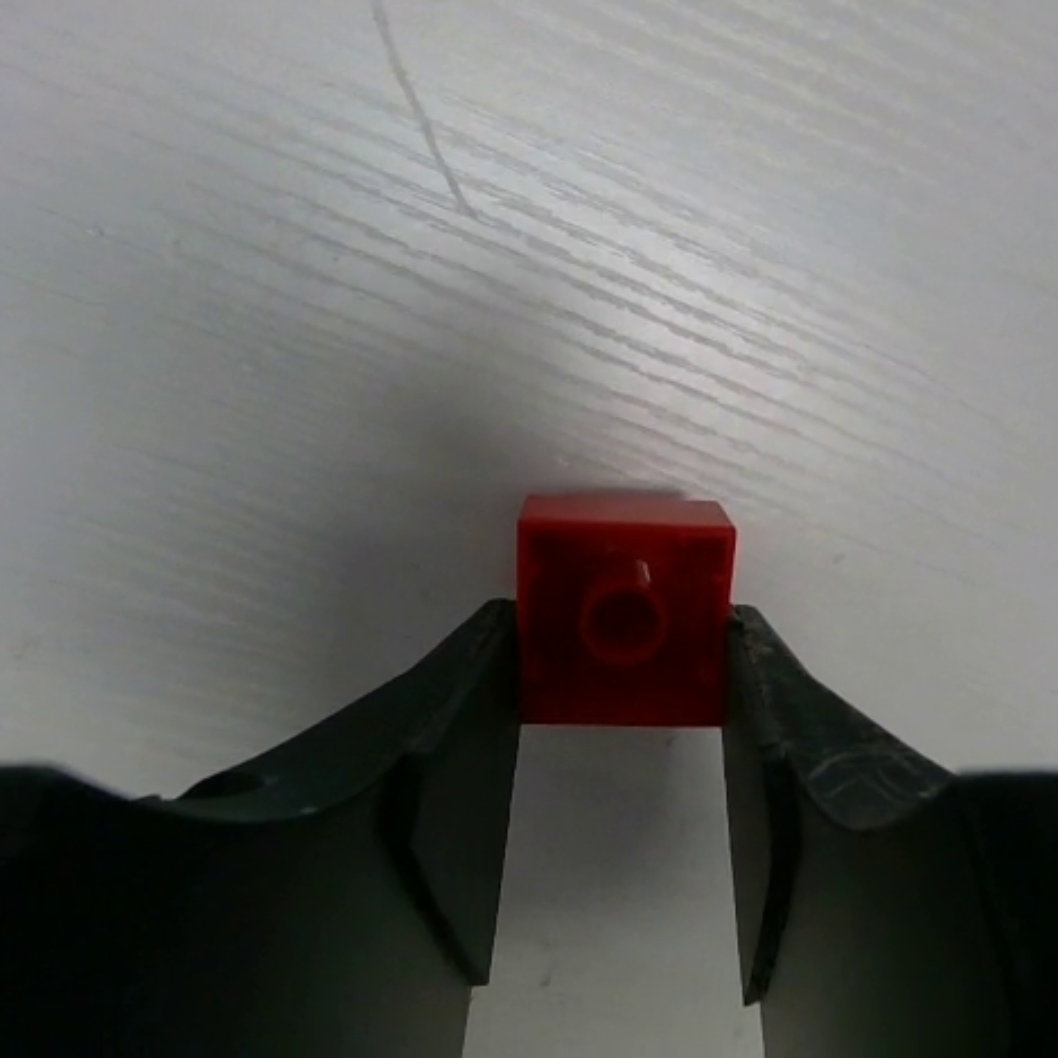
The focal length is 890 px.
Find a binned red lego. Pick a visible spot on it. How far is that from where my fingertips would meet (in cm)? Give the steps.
Where the fingertips would meet: pixel (623, 625), depth ≈ 14.9 cm
Binned red lego: pixel (623, 574), depth ≈ 13.1 cm
Ahead = object depth − fingertip depth = 13.1 − 14.9 = -1.8 cm
Right of the fingertips ≈ 0.1 cm
Down from the fingertips ≈ -1.0 cm
Total distance = √(ahead² + right² + down²) = √((-1.8)² + 0.1² + (-1.0)²) = 2.1 cm
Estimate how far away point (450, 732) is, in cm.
9.2
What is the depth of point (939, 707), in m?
0.171
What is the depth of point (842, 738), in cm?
8.8
